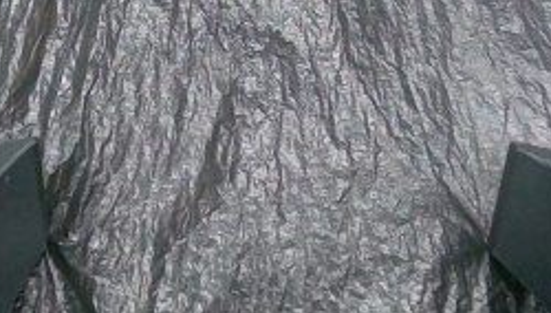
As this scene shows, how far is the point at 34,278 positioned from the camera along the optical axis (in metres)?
0.090

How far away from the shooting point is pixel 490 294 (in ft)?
0.322

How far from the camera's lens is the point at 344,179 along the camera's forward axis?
111 millimetres

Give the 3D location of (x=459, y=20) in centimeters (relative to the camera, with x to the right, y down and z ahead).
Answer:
(5.5, -4.1, 14.9)

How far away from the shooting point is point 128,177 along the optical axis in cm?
10.3

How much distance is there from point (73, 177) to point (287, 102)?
5.4cm

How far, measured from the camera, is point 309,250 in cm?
10.1

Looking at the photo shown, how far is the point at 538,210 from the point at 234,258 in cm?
5.5

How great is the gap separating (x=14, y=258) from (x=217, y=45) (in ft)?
0.251

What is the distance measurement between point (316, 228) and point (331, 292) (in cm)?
1.3

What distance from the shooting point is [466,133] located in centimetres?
12.6

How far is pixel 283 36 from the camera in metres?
0.133

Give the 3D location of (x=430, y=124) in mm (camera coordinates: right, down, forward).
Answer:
(41, -9, 134)

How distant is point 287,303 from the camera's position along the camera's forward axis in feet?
0.314

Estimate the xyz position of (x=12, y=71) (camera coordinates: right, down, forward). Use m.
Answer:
(-0.069, -0.022, 0.117)

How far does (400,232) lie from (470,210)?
0.051ft

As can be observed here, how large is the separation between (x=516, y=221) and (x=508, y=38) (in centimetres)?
7.7

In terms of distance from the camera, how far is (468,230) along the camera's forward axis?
0.103 m

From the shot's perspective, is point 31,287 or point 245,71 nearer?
point 31,287

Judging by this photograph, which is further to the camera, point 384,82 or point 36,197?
point 384,82
